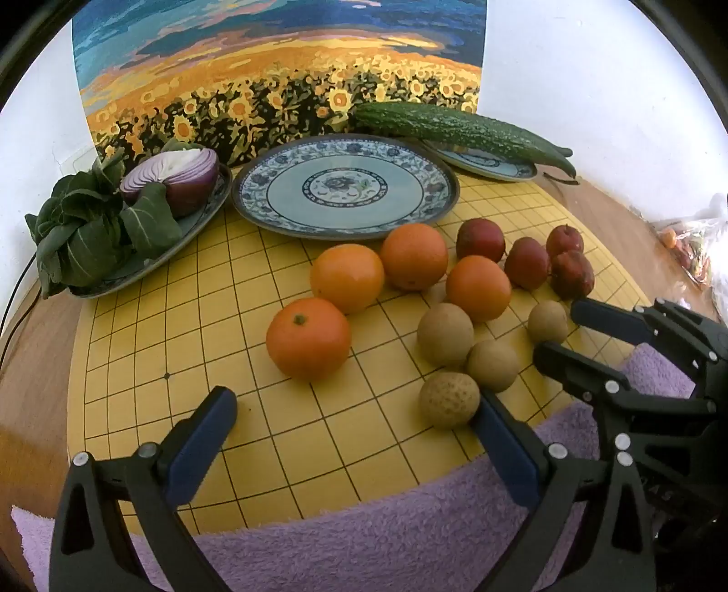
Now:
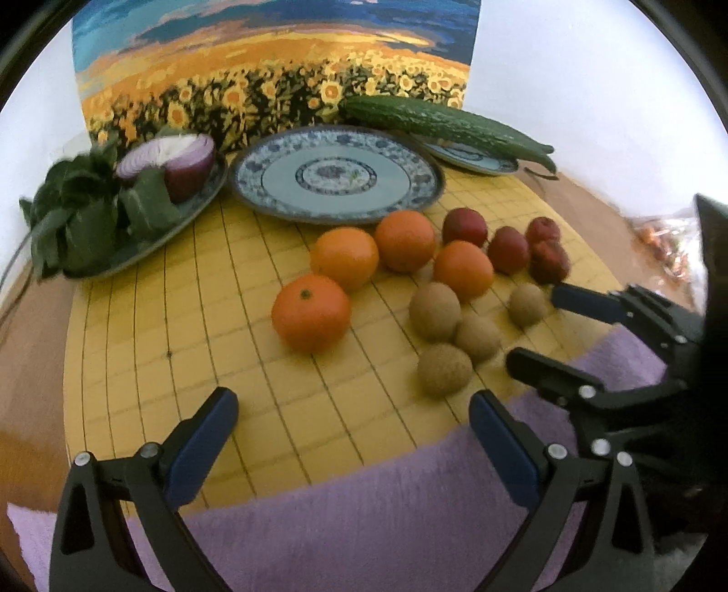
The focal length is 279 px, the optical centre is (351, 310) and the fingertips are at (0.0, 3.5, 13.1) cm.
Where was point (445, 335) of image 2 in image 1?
[456, 361]
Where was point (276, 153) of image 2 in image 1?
[283, 165]
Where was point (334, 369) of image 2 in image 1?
[333, 398]
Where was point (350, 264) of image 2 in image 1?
[350, 285]
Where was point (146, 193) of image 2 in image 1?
[147, 210]
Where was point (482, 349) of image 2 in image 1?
[496, 378]
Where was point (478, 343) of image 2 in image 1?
[493, 371]
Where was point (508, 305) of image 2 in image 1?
[527, 324]
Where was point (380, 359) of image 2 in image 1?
[383, 387]
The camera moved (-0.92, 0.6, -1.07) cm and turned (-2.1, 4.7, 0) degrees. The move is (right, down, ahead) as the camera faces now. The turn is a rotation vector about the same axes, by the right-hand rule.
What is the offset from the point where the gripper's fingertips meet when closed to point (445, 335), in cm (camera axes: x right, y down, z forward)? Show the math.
In image 1: (456, 361)
Lens distortion: too large to triangulate
Estimated depth ~ 12.9 cm
Right of the camera ~ 4.5 cm
Down from the camera ~ 1.2 cm
Offset = (right, down, depth) - fingertips = (4.5, 1.2, 12.9) - (0.0, 3.5, 13.1) = (4.5, -2.3, -0.2) cm
Between the fingers? no
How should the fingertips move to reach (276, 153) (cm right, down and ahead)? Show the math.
In image 1: (283, 165)
Lens distortion: too large to triangulate
Estimated depth ~ 22.5 cm
Right of the camera ~ -7.1 cm
Down from the camera ~ -14.8 cm
Offset = (right, down, depth) - fingertips = (-7.1, -14.8, 22.5) - (0.0, 3.5, 13.1) = (-7.1, -18.3, 9.4) cm
Between the fingers? no
